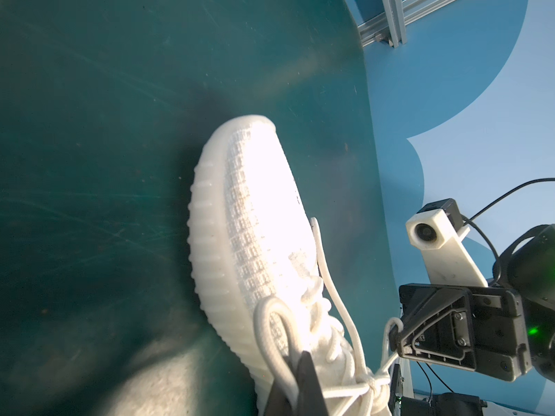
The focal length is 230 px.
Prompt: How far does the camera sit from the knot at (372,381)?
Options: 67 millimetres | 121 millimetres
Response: 121 millimetres

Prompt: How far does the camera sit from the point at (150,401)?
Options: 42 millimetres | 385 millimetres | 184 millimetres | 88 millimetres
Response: 88 millimetres

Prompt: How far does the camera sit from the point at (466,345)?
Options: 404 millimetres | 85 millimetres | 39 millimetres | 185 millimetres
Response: 185 millimetres

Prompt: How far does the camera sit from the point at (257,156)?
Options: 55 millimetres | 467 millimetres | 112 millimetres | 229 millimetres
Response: 112 millimetres

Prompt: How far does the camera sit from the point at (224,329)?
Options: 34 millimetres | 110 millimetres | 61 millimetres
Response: 110 millimetres

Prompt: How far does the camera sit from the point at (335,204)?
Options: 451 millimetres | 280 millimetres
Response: 280 millimetres

